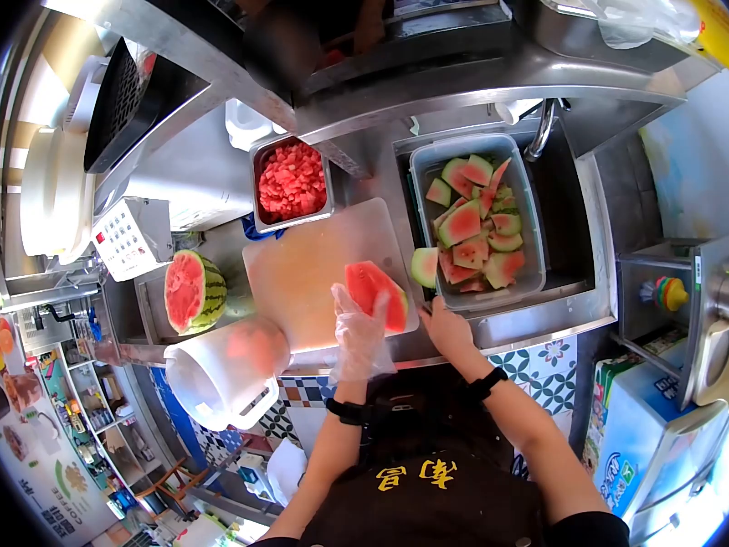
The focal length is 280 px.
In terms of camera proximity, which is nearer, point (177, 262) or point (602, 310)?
point (602, 310)

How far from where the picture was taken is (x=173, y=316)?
0.609 metres

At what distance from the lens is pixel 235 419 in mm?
448

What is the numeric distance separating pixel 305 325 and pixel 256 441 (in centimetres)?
198.1

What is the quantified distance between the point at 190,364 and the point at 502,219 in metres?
0.802

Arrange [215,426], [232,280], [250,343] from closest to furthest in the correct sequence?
[215,426]
[250,343]
[232,280]

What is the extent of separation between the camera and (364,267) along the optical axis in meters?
0.529

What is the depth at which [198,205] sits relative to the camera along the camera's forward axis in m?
0.470

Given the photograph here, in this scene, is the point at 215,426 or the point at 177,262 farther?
the point at 177,262

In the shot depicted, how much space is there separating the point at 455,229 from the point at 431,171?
0.179 m

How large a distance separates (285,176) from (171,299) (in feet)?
1.555

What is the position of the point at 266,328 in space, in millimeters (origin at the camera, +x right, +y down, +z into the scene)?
(-228, 129, 619)

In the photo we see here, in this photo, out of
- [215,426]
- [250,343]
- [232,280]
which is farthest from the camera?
[232,280]

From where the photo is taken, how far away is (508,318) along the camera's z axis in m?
0.529

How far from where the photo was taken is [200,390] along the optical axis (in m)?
0.512

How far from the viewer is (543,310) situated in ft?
1.648

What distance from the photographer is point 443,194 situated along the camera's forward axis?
667mm

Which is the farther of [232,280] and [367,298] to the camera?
[232,280]

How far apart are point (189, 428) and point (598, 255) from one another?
3580 mm

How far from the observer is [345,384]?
0.413 meters

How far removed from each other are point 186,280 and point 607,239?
983mm

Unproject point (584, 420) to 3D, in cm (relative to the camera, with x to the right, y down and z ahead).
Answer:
(127.5, 89.1, 109.2)

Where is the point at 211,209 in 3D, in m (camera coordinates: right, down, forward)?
(-0.328, -0.132, 0.524)
